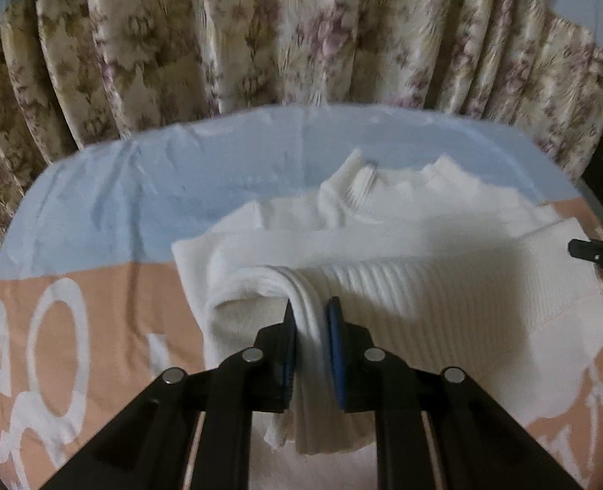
Operator: Is pixel (x=175, y=129) in excess of 20 cm from the lens? Answer yes or no.
Robot: yes
Operator: Do you think pixel (x=147, y=102) or pixel (x=342, y=390) is closer to the camera?
Robot: pixel (x=342, y=390)
Operator: Work out how far pixel (x=206, y=246) is from the camera's viewpoint. Use centimeters. Round it. Number only.
Robot: 19
Operator: Which one is deeper in the image, pixel (x=176, y=228) or pixel (x=313, y=39)?
Robot: pixel (x=313, y=39)
Operator: Is pixel (x=349, y=304) more distant from the camera than 9 cm? Answer yes or no.
Robot: yes
